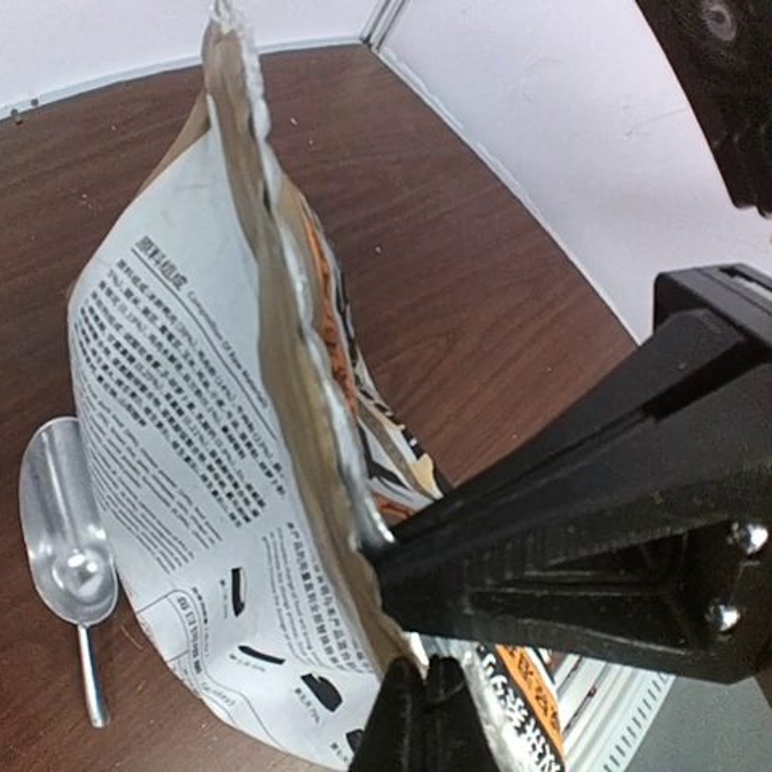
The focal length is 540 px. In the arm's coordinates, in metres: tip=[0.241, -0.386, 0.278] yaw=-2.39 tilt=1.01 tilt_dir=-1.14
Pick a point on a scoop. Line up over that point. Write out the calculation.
Scoop: pixel (66, 539)
Where the gripper would land: (300, 675)
Gap right in the image ≈ -0.112 m
Gap up in the image ≈ 0.057 m
Image right, in the arm's axes = (cos(yaw), sin(yaw)) = (cos(-2.39), sin(-2.39)) = (-0.731, -0.683)
Image up, in the arm's axes = (-sin(yaw), cos(yaw)) = (0.683, -0.731)
Move = gap right × image right + gap up × image up = -0.112 × (-0.731, -0.683) + 0.057 × (0.683, -0.731) = (0.121, 0.035) m
Goal = tip + move = (0.241, -0.386) + (0.121, 0.035) = (0.362, -0.351) m
Distance to move = √(0.121² + 0.035²) = 0.126 m
Lined up before the move (within 0.02 m)? 0.126 ≥ 0.02, so no
